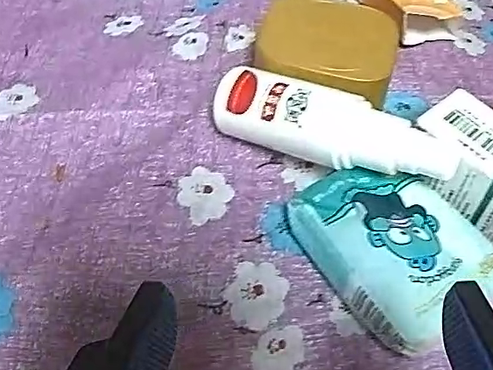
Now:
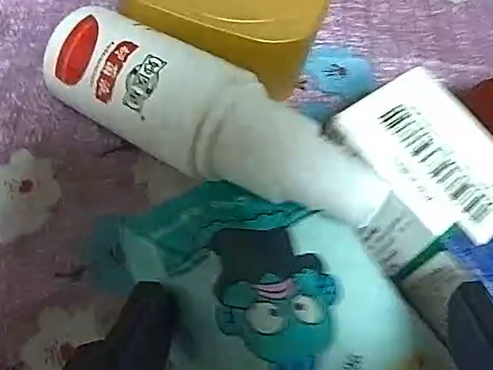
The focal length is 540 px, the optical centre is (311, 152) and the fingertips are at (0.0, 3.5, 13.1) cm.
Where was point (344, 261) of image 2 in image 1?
[437, 207]
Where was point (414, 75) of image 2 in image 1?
[459, 93]
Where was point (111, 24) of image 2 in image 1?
[263, 74]
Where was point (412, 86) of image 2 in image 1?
[459, 99]
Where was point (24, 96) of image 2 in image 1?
[193, 131]
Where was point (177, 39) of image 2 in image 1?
[307, 81]
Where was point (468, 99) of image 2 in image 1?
out of view
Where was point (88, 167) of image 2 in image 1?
[249, 175]
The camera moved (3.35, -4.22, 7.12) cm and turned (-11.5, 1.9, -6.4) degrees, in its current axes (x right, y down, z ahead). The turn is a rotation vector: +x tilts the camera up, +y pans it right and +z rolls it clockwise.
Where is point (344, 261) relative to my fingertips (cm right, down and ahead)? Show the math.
Match in image 1: (437, 207)
Lens distortion: small
Corrected for the turn = (437, 207) rotated by (11.5, -1.9, 6.4) degrees = (417, 111)
Shift in y = 111 - 261 = -150 px
Pixels from centre = 111 - 152 = -41 px
Depth = (focal length × move down - pixels from centre × move ahead) / shift = (540 × (-4.22) - (-41) × 7.12) / (-150) = (-2278.8 - (-291.92)) / (-150) = -1986.88 / (-150) = 13.2 cm
Right of the camera = (x - centre x) × depth / focal length = (344 - 311) × 13.2 / 540 = 0.8 cm
Down from the camera = (y - centre y) × depth / focal length = (261 - 152) × 13.2 / 540 = 2.7 cm
Offset = (right, down, depth) - fingertips = (0.8, 2.7, 13.2) - (0.0, 3.5, 13.1) = (0.8, -0.8, 0.1) cm
Would closing now pinch that exact spot? yes
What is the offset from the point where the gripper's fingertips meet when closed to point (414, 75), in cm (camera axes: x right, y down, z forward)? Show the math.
Match in image 1: (459, 93)
Lens distortion: small
Corrected for the turn = (459, 93) rotated by (11.5, -1.9, 6.4) degrees = (457, -3)
Shift in y = -3 - 75 = -78 px
Pixels from centre = -3 - 152 = -155 px
Depth = (focal length × move down - pixels from centre × move ahead) / shift = (540 × (-4.22) - (-155) × 7.12) / (-78) = (-2278.8 - (-1103.6)) / (-78) = -1175.2 / (-78) = 15.1 cm
Right of the camera = (x - centre x) × depth / focal length = (414 - 311) × 15.1 / 540 = 2.9 cm
Down from the camera = (y - centre y) × depth / focal length = (75 - 152) × 15.1 / 540 = -2.2 cm
Offset = (right, down, depth) - fingertips = (2.9, -2.2, 15.1) - (0.0, 3.5, 13.1) = (2.9, -5.7, 2.0) cm
Would closing now pinch that exact spot? no
